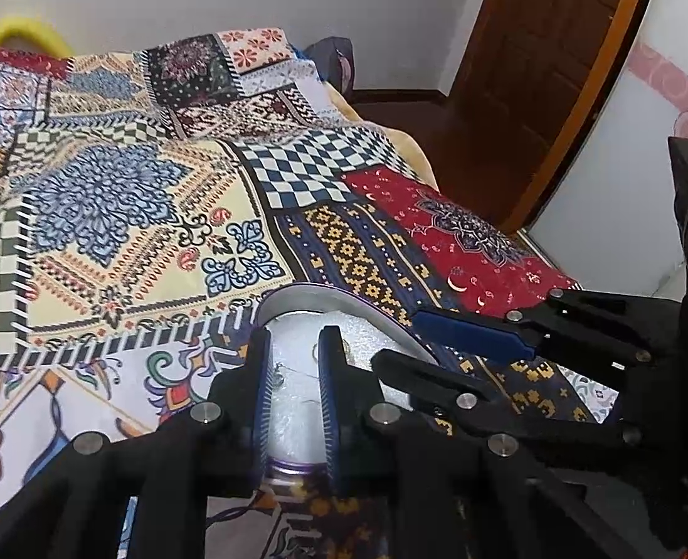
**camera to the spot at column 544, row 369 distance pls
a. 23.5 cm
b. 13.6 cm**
a. 23.5 cm

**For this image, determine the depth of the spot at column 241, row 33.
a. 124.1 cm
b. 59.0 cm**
b. 59.0 cm

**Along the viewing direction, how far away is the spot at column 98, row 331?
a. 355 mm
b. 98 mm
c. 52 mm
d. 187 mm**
d. 187 mm

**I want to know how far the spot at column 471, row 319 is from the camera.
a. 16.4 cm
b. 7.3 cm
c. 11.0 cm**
a. 16.4 cm

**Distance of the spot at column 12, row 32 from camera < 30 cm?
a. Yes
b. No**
b. No

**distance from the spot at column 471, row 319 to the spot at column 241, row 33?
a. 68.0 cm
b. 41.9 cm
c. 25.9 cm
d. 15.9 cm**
a. 68.0 cm

